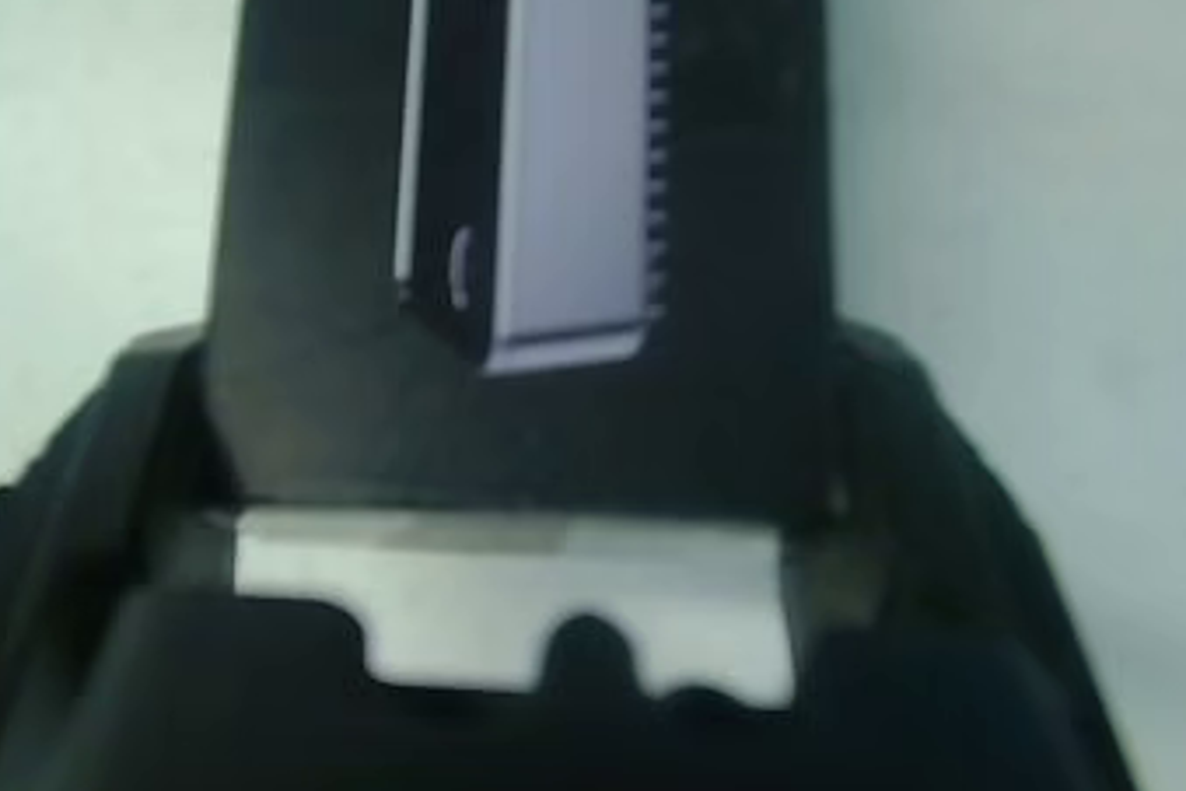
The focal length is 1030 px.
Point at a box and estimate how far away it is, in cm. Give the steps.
Pixel: (523, 243)
Edges: (242, 38), (820, 51)
Apparent size = sqrt((820 - 242)^2 + (51 - 38)^2) = 578 px
Real size: about 5.4 cm
Distance from the camera = focal length * real size / apparent size = 1030 * 5.4 / 578 = 9.6 cm
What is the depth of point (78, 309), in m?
0.163
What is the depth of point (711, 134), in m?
0.092
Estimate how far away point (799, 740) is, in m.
0.053
